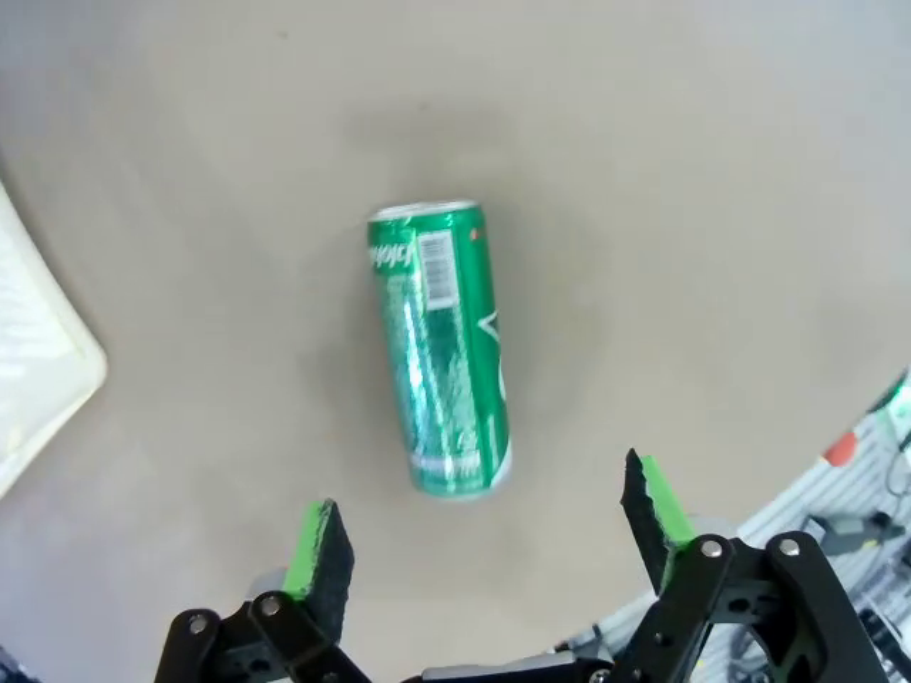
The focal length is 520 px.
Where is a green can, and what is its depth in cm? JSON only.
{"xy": [437, 350], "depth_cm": 21.0}
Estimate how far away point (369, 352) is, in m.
0.260
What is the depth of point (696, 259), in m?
0.264
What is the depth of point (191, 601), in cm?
29.6
